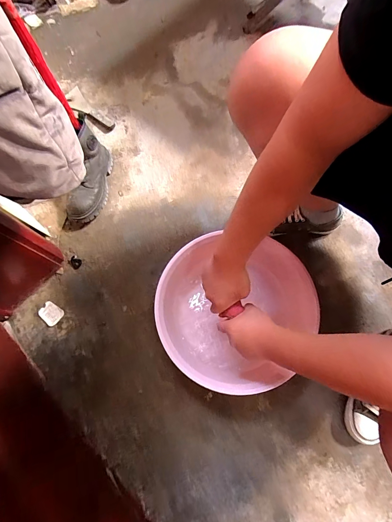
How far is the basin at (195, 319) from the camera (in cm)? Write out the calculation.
Opposite edges: (153, 312), (320, 312)
True span ≈ 40.7 cm
Span in pixels = 320 - 153 = 167 px
Focal length ≈ 280 px
Distance from the camera = focal length · true span / span in pixels = 280 · 40.7 / 167 = 68.2 cm
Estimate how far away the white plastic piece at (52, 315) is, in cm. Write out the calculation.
Opposite edges: (40, 308), (57, 323)
True span ≈ 6.2 cm
Span in pixels = √((57 - 40)² + (323 - 308)²) = 23 px
Distance from the camera = focal length · true span / span in pixels = 280 · 6.2 / 23 = 75.5 cm
